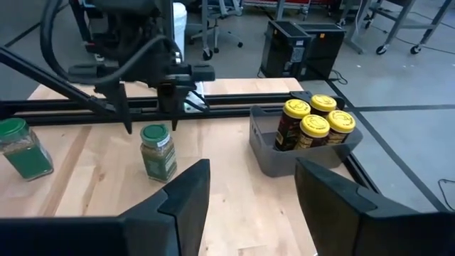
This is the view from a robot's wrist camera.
If you push the green lid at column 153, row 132 sideways from its left side, as seen from the camera, does it move toward the gripper or away from the gripper?
toward the gripper

If the green-lidded jar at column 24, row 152 and the green lid were accidentally swapped, on which side of the green lid would the green-lidded jar then be, left or right?
right

If you pull the green-lidded jar toward the centre of the photo, on which side of it are you, right or left?
right

